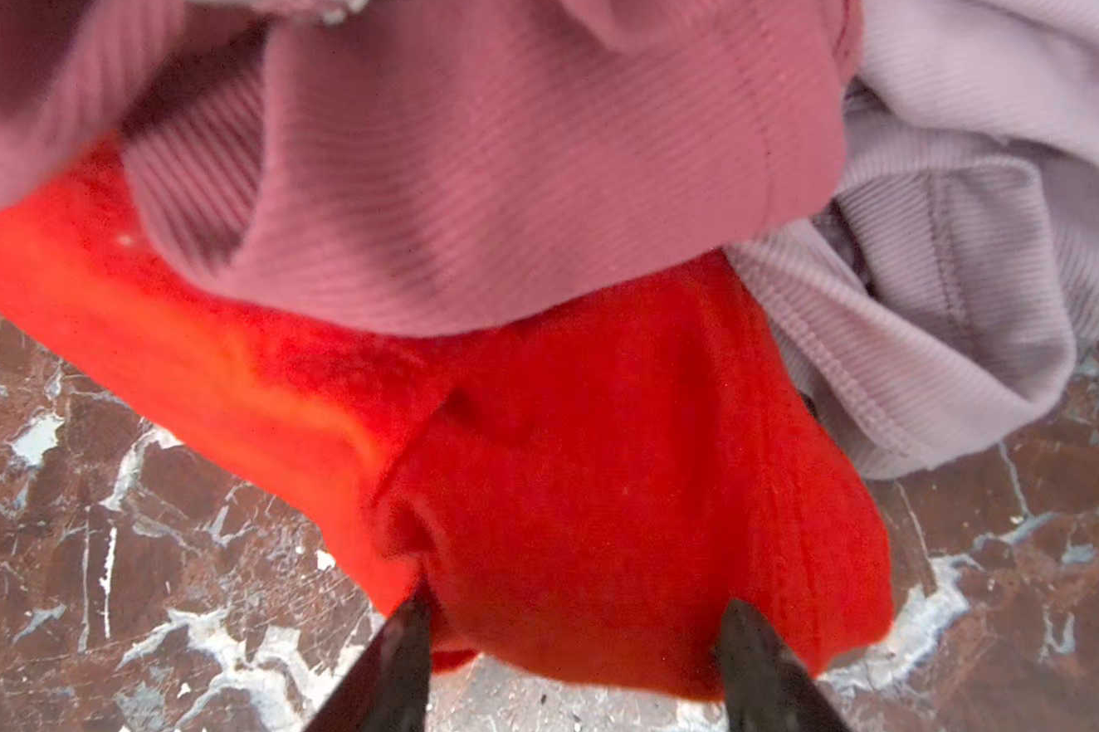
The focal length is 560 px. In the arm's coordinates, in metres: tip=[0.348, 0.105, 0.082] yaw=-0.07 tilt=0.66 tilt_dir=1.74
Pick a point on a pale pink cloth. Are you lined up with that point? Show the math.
Pale pink cloth: pixel (1017, 183)
Spot straight below the gripper: (606, 531)
Gap right in the image ≈ 0.099 m
Gap up in the image ≈ 0.080 m
Image right, in the arm's axes = (cos(yaw), sin(yaw)) = (cos(-0.07), sin(-0.07)) = (0.998, -0.070)
Image up, in the arm's axes = (-sin(yaw), cos(yaw)) = (0.070, 0.998)
Move = gap right × image right + gap up × image up = 0.099 × (0.998, -0.070) + 0.080 × (0.070, 0.998) = (0.104, 0.073) m
Goal = tip + move = (0.348, 0.105) + (0.104, 0.073) = (0.452, 0.178) m
Distance to move = √(0.104² + 0.073²) = 0.127 m
Lined up (within 0.02 m)? 0.127 ≥ 0.02, so no
